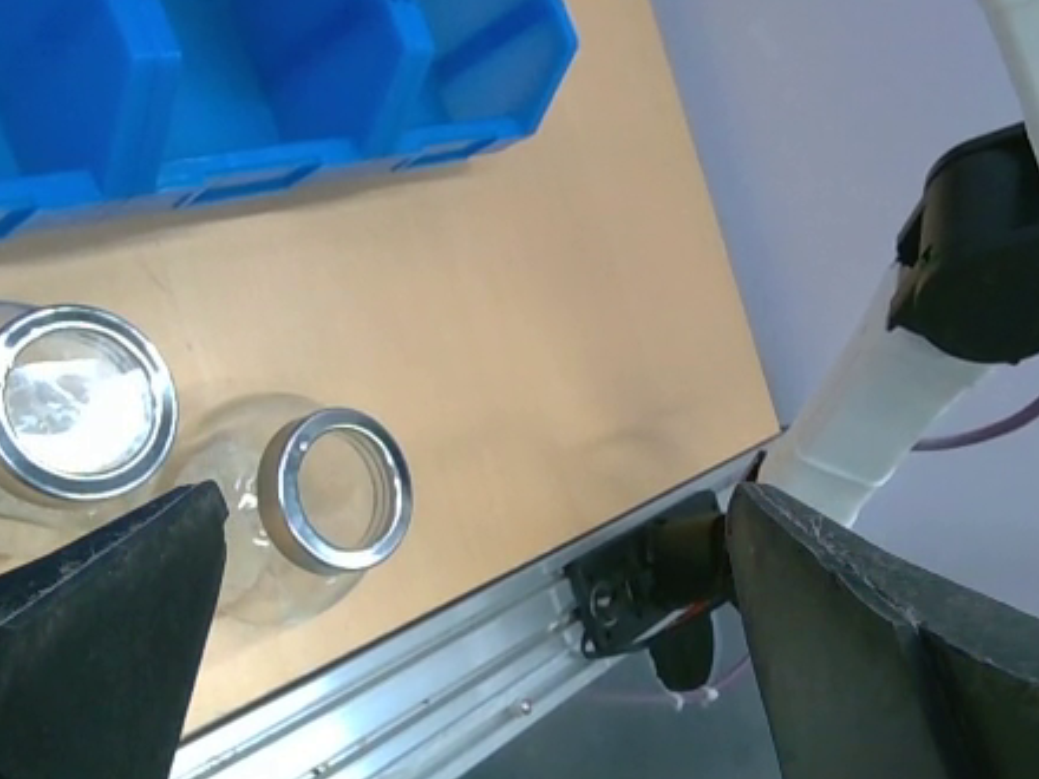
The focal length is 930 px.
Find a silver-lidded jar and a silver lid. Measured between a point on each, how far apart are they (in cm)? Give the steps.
Silver-lidded jar: at (10, 426), depth: about 29.1 cm
Silver lid: at (293, 532), depth: about 35.5 cm
Offset across the image: about 8.7 cm
Depth offset = 35.5 - 29.1 = 6.4 cm
Straight-line distance = sqrt(offset across the image^2 + depth offset^2) = sqrt(8.7^2 + 6.4^2) = 10.8 cm
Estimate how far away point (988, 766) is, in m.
0.071
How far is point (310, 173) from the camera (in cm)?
47.6
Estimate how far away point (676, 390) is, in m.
0.780
